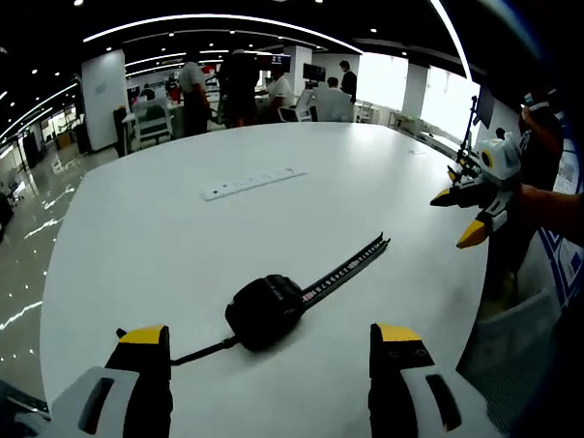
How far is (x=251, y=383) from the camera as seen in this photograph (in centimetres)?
16.9

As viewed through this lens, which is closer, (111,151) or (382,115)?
(111,151)

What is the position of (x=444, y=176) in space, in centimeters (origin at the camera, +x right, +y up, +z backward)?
(76.2, 21.9, -80.3)

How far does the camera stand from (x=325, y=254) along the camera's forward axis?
1.104 feet

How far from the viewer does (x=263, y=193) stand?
18.37 inches

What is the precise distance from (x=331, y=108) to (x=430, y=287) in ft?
5.532

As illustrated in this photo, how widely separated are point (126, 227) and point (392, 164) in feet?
2.953

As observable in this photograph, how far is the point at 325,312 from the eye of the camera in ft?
0.827

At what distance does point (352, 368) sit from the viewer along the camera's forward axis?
19.1 cm

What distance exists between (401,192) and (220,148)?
0.634 metres

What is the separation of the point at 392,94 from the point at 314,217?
18.308 feet

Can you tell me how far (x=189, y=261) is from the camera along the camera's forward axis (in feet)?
0.960

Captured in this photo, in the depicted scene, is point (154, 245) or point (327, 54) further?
point (327, 54)

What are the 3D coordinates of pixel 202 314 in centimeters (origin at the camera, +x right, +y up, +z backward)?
(-11.5, -12.4, -22.8)

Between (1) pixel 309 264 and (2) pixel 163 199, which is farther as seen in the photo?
(2) pixel 163 199

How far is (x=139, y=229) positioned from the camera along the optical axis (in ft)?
1.086

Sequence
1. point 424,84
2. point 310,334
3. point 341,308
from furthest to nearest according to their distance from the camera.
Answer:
1. point 424,84
2. point 341,308
3. point 310,334

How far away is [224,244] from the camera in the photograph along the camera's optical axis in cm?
33.1

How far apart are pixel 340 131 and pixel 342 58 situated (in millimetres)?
5787

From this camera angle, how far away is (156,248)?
30.2cm

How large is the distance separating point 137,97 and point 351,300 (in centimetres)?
533.0

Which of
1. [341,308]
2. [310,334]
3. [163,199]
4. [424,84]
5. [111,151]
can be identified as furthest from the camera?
[424,84]

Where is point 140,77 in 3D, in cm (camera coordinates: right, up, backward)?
(-361.6, 356.8, -309.5)
